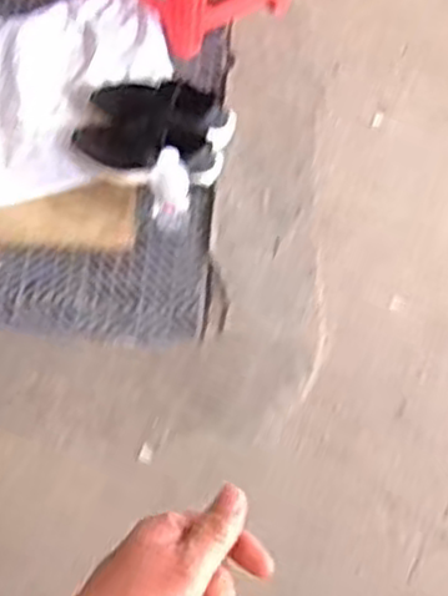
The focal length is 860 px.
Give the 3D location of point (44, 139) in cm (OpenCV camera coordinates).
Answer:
(-37.0, -32.7, 173.8)

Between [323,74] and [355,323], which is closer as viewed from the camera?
[355,323]

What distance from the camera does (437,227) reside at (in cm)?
174.2

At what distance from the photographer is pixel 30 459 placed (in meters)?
1.536

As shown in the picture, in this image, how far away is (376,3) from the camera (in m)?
1.938

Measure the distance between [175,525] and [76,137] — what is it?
1.210m

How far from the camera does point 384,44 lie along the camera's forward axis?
189.7 centimetres

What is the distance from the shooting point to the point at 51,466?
1533mm

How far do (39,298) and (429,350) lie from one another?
73.9 centimetres

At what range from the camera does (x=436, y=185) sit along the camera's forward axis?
1780 mm

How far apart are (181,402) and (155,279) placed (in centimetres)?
23.5

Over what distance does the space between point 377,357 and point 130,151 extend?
60.3 centimetres

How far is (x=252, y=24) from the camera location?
6.153ft

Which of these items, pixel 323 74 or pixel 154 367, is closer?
pixel 154 367

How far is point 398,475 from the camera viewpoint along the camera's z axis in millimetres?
1560

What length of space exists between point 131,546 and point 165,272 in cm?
110.5

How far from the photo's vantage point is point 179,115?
1648mm

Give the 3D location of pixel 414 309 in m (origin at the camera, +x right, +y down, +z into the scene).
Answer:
(0.360, 0.018, 1.669)

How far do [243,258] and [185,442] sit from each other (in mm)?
360

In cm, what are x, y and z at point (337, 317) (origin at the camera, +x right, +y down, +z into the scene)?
(21.3, 3.3, 165.6)
